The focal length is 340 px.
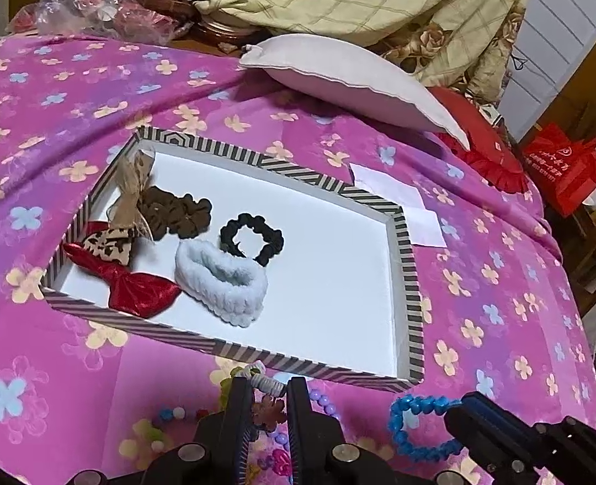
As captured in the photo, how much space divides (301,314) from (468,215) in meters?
0.423

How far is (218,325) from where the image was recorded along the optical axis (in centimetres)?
27.2

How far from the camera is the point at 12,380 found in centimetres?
17.7

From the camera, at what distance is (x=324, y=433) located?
3.23 inches

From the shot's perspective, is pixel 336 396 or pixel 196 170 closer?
pixel 336 396

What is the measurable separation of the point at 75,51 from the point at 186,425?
718mm

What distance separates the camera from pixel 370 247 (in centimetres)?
40.1

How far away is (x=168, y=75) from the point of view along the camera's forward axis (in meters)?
0.518

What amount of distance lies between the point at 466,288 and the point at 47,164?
55.7 centimetres

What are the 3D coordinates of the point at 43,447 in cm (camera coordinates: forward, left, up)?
(15.9, 18.4, -13.9)

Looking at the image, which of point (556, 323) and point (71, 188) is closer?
point (71, 188)

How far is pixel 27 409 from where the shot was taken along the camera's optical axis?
0.558 ft

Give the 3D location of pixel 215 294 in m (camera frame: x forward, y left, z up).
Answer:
(0.244, 0.061, -0.038)

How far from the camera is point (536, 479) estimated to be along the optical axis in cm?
9.6

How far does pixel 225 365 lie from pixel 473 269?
39.6cm

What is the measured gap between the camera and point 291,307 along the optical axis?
310 millimetres

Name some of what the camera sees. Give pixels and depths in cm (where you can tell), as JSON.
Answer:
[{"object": "blue bead bracelet", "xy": [414, 427]}, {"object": "striped tray", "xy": [403, 256], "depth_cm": 37.8}]

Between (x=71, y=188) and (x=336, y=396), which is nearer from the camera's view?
(x=336, y=396)
